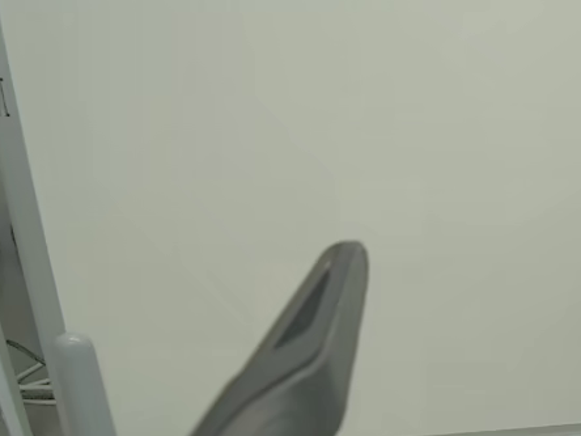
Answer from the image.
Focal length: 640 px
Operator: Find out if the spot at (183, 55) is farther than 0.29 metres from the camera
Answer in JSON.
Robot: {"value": true}
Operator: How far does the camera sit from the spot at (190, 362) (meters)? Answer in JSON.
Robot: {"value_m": 0.780}
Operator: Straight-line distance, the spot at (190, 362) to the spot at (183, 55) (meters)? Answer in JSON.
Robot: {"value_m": 0.335}
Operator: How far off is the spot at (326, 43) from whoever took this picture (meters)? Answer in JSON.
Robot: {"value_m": 0.629}
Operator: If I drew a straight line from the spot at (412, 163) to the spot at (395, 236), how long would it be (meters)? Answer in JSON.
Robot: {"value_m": 0.083}
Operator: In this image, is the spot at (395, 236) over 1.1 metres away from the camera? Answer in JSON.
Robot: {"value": false}
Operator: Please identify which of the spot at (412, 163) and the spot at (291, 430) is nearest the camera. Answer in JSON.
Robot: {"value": "spot at (291, 430)"}
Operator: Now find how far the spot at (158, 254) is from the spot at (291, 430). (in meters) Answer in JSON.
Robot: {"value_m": 0.667}
